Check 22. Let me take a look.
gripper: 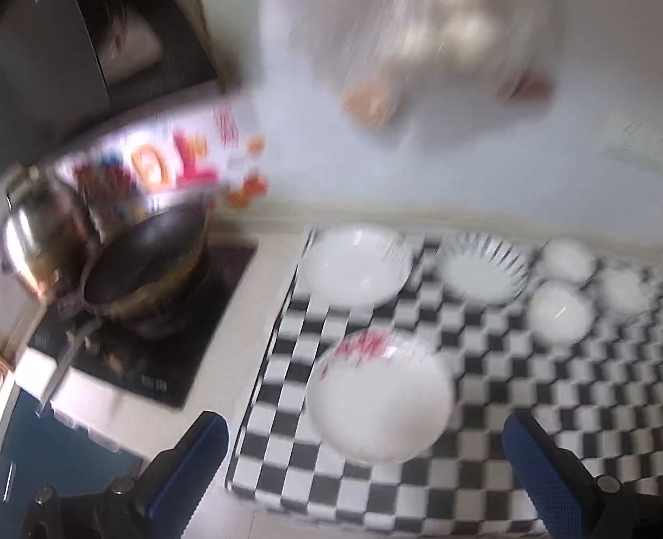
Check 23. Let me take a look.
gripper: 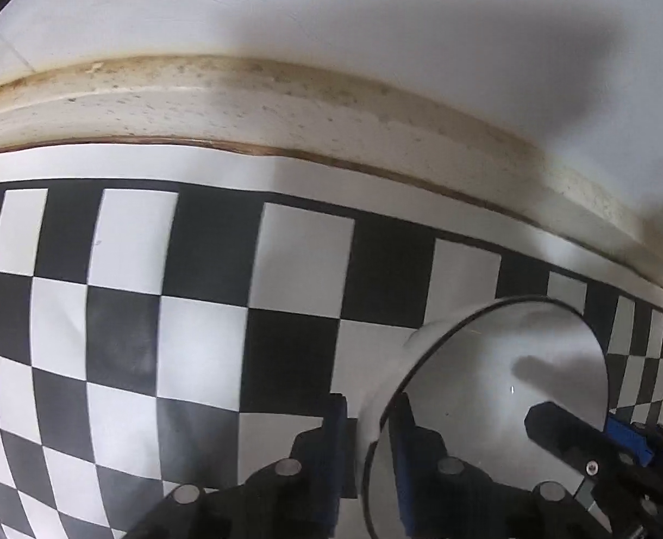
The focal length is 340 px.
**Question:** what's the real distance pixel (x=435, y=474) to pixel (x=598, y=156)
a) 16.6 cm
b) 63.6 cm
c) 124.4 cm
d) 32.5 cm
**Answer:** a) 16.6 cm

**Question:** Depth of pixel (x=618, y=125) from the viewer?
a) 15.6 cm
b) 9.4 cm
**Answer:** b) 9.4 cm

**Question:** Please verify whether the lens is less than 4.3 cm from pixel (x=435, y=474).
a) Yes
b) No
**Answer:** b) No

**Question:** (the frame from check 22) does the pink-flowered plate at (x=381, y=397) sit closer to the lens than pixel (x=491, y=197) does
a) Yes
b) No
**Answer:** a) Yes

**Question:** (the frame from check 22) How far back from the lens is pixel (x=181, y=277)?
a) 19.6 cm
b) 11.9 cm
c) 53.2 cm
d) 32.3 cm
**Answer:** c) 53.2 cm

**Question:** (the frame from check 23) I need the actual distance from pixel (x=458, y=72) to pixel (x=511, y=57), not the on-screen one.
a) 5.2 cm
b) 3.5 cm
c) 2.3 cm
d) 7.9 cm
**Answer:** c) 2.3 cm

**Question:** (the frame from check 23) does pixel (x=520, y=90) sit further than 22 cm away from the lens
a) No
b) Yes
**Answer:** a) No

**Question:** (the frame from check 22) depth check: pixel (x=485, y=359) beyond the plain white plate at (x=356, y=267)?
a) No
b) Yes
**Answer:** a) No

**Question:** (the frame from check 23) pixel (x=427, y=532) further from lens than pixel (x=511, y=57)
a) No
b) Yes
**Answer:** a) No

